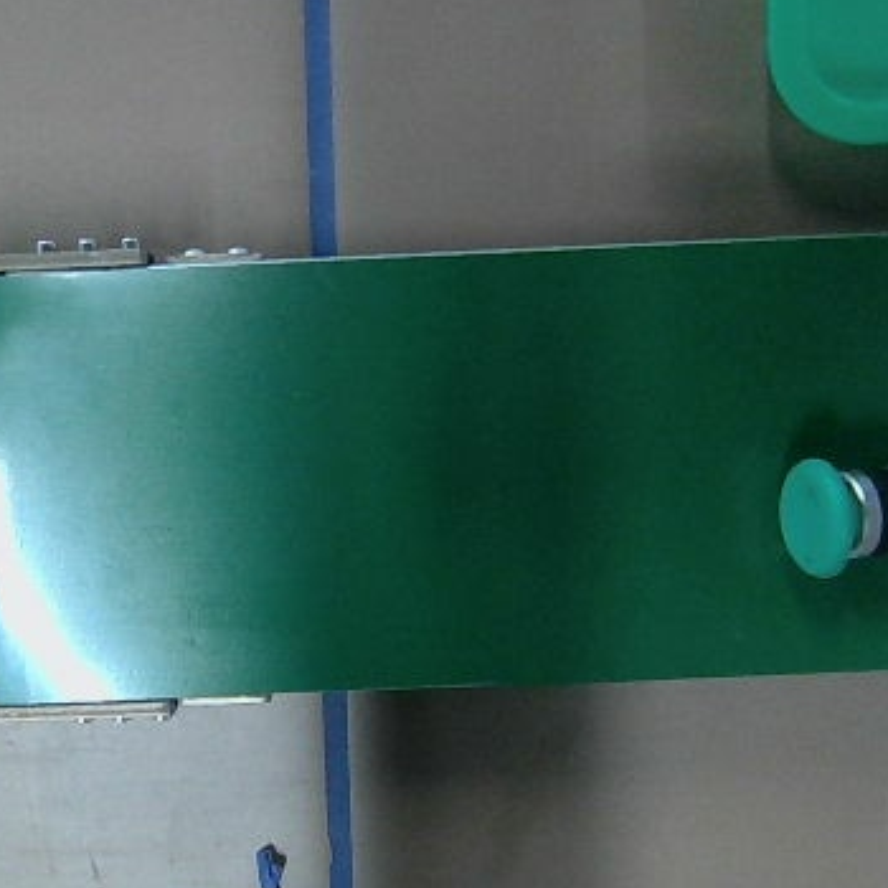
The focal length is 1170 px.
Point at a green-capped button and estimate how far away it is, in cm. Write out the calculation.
Pixel: (823, 516)
Edges: (820, 460), (820, 577)
Apparent span = 577 - 460 = 117 px
True span ≈ 3.8 cm
Depth = focal length * true span / apparent span = 1170 * 3.8 / 117 = 38.0 cm
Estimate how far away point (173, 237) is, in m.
0.464
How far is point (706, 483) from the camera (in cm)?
40.3
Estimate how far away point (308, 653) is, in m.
0.413
